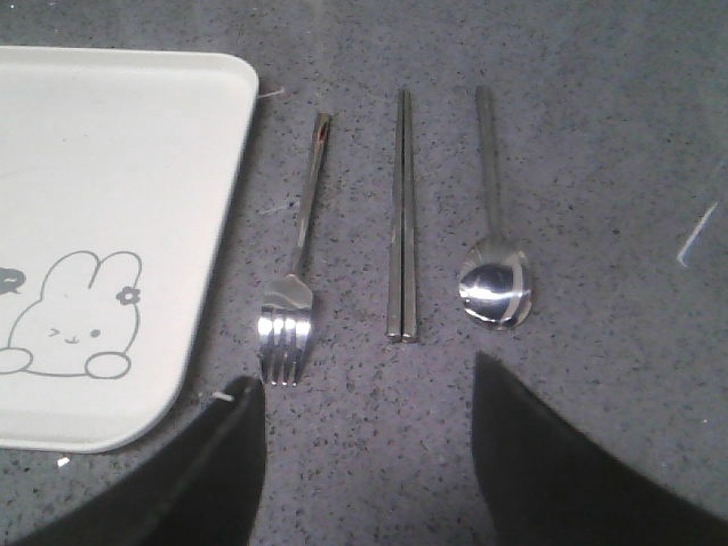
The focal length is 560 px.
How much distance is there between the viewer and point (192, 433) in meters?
0.089

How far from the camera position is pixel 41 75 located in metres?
0.380

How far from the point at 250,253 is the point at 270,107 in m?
0.118

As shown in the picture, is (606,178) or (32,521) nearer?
(32,521)

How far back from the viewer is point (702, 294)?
11.12 inches

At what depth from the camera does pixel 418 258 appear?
29.6 centimetres

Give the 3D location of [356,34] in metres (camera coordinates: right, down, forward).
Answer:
(-0.006, -0.175, 0.411)

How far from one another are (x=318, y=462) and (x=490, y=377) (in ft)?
0.486

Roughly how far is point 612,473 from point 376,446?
6.81 inches

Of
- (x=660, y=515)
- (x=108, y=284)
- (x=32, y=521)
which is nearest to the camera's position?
(x=660, y=515)

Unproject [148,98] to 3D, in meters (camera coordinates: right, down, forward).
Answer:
(-0.141, -0.114, 0.367)

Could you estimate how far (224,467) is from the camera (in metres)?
0.088

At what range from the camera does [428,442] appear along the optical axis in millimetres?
241

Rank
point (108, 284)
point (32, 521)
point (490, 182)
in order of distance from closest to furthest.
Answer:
1. point (32, 521)
2. point (108, 284)
3. point (490, 182)

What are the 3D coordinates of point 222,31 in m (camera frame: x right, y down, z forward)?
(-0.105, -0.178, 0.413)

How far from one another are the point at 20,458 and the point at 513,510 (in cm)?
22.5

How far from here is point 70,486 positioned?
23.2cm

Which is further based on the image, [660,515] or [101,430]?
[101,430]

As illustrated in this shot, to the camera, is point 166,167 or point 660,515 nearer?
point 660,515

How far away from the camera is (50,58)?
381 mm

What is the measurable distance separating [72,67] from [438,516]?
363 mm

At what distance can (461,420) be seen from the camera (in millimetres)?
246

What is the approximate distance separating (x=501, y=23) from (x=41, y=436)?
392mm
